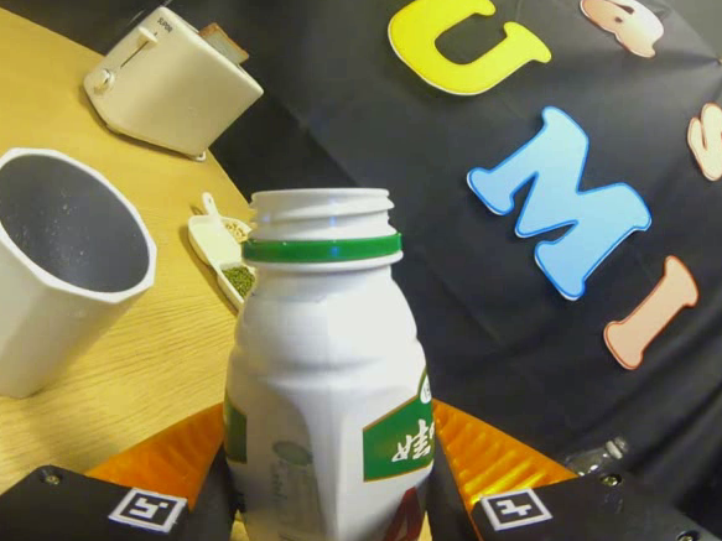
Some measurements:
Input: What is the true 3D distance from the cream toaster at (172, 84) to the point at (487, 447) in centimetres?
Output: 46.1 cm
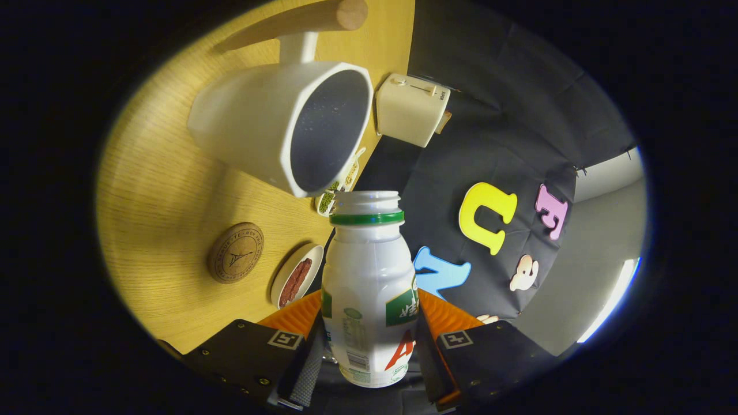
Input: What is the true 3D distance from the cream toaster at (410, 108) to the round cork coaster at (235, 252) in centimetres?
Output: 41.9 cm
